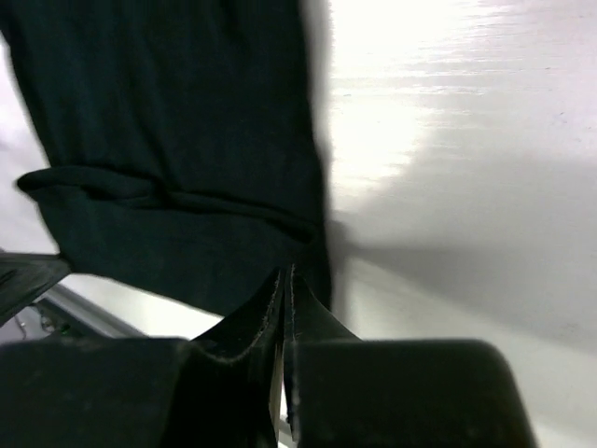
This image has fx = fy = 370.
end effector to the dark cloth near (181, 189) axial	6.0 centimetres.
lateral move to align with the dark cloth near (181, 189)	Left by 5.7 centimetres.
